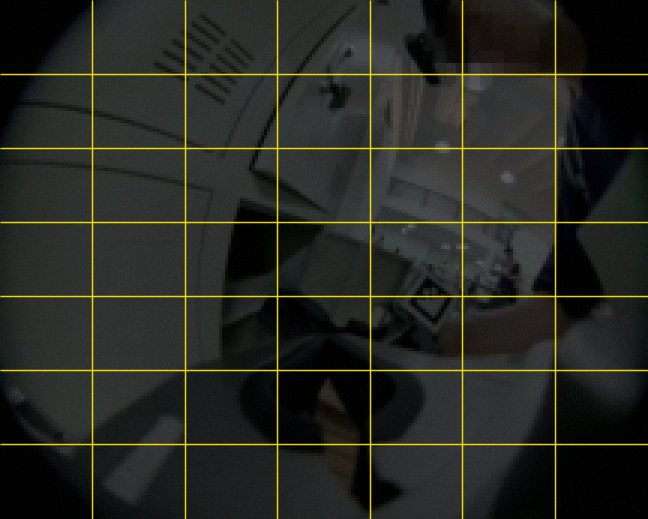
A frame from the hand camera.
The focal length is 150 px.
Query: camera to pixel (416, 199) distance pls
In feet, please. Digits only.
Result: 18.1
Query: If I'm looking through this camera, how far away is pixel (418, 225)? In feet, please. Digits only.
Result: 18.8
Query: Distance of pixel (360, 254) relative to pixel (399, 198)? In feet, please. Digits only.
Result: 21.8
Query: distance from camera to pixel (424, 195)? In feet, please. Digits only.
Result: 17.6
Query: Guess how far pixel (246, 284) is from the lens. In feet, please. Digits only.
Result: 1.3
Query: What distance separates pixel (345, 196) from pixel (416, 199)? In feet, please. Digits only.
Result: 22.0
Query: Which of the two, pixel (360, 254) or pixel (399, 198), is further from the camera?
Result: pixel (399, 198)
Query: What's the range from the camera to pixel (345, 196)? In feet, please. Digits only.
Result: 1.3
